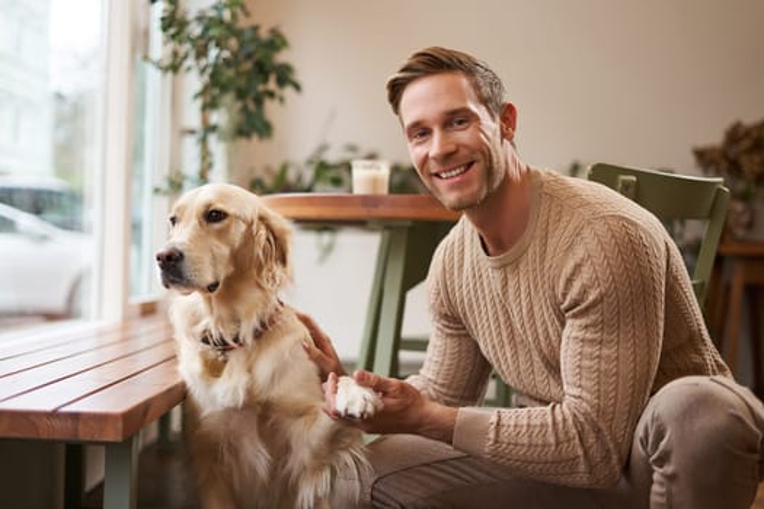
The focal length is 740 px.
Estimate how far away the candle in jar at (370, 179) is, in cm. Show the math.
Opposite edges: (351, 175), (390, 175)
Actual size: about 11.1 cm
Apparent size = 390 - 351 = 39 px
Distance = focal length * actual size / apparent size = 740 * 11.1 / 39 = 210.6 cm
